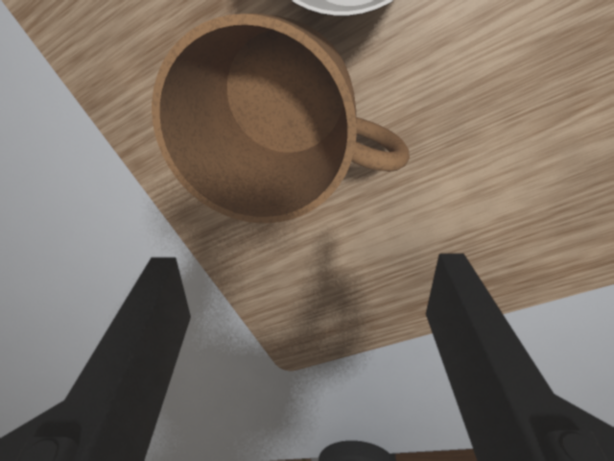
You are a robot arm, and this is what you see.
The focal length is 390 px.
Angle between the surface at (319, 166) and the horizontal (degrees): 86 degrees
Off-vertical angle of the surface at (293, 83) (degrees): 90 degrees
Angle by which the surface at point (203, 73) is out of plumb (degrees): 4 degrees
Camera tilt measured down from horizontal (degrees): 59 degrees
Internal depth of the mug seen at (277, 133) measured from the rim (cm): 8.7 cm
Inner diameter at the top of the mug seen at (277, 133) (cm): 8.8 cm
